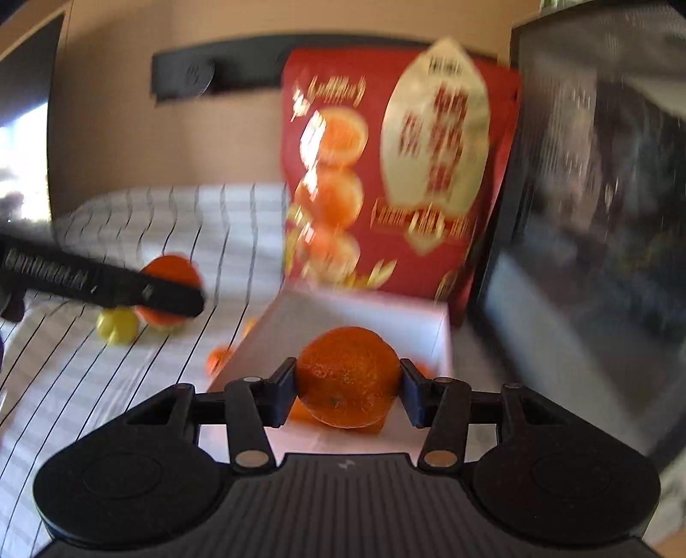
What's the depth to the red snack bag @ (395, 171)? Roughly is fine. Spell it out.
thirty-two centimetres
the depth at the point at (354, 159)? Roughly is fine. Spell it out.
thirty-three centimetres
How far is the point at (326, 328) from me, looking through this camera? Roughly is fine. Spell it out.
forty centimetres
checked cloth visible? Reply YES or NO.
YES
Estimate the distance between the camera and the open pink box @ (365, 309). Roughly is fine. Spell it out.
thirty-eight centimetres
